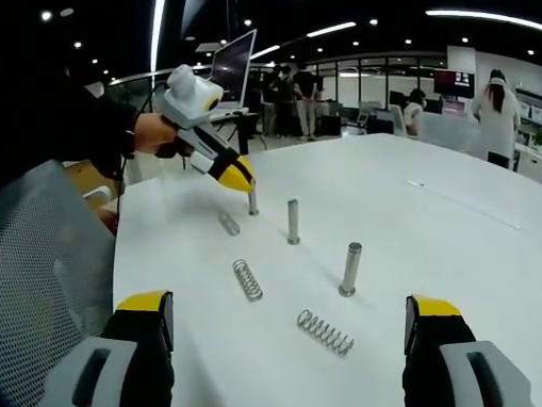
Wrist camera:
Of the surface at [180, 185] and the surface at [308, 355], which is a longer way from the camera?
=> From the camera's viewpoint, the farther of the surface at [180, 185] and the surface at [308, 355] is the surface at [180, 185].
Under 40 centimeters from the camera, the surface at [391, 298]? Yes or no?
=> yes
I want the one farther from the camera, the surface at [182, 266] or the surface at [242, 199].
=> Given the surface at [182, 266] and the surface at [242, 199], the farther one from the lens is the surface at [242, 199].
